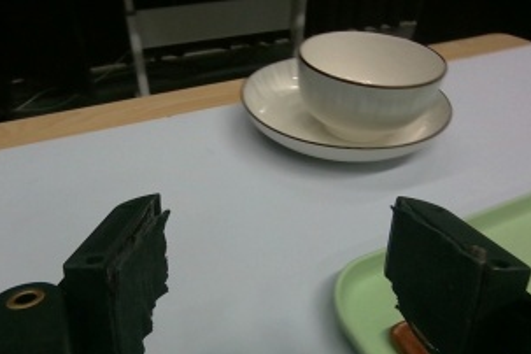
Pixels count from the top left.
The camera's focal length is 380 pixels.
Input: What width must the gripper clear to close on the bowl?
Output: 9.9 cm.
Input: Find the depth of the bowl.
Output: 33.4 cm.
